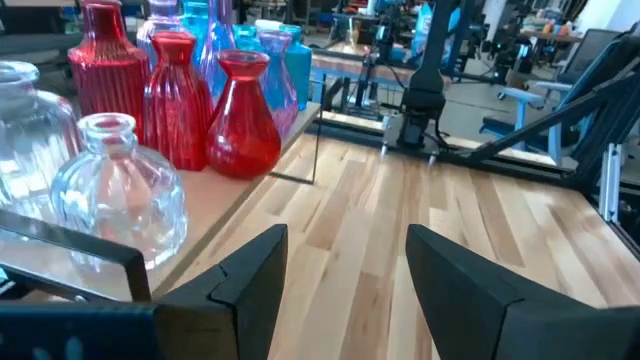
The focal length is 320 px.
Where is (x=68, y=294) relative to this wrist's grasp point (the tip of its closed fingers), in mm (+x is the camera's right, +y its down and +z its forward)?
(-148, 42, 64)

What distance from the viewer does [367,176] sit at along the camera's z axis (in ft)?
2.059

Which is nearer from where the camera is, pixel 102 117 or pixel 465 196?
pixel 102 117

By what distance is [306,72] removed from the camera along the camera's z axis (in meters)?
0.448

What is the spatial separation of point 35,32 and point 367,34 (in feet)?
9.524

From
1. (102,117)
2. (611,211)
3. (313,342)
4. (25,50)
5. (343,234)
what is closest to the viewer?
(102,117)

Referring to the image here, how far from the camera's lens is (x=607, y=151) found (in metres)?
0.625

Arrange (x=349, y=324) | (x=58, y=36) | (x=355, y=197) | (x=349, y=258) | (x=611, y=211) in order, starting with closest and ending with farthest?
(x=349, y=324), (x=349, y=258), (x=355, y=197), (x=611, y=211), (x=58, y=36)

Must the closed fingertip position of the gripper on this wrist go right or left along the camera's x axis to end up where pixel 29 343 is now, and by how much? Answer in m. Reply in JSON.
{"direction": "left", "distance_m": 0.043}

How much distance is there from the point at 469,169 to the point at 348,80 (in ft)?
6.499

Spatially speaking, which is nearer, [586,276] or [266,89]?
[266,89]

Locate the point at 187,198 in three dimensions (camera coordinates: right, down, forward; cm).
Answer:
(-10.6, 1.2, 25.4)

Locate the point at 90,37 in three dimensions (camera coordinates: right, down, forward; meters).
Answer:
(-0.186, -0.117, 0.258)

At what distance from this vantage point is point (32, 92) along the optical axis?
17.3 cm

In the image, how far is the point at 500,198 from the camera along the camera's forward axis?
613 millimetres

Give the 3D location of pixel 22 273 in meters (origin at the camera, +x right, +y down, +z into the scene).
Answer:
(-0.164, 0.050, 0.176)

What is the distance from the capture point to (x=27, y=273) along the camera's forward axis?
176mm

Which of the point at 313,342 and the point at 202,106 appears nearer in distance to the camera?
the point at 202,106

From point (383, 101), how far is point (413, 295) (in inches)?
128.87

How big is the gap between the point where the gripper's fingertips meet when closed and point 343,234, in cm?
36.2

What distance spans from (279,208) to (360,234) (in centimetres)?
13.1

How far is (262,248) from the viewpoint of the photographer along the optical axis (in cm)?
8.4

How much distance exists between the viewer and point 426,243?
0.298 feet

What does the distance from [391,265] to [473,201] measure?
261 millimetres

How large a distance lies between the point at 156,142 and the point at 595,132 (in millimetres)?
771

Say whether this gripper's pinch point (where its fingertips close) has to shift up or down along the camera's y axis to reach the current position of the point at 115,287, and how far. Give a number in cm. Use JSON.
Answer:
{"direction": "down", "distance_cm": 3.8}

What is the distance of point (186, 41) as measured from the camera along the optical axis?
0.256m
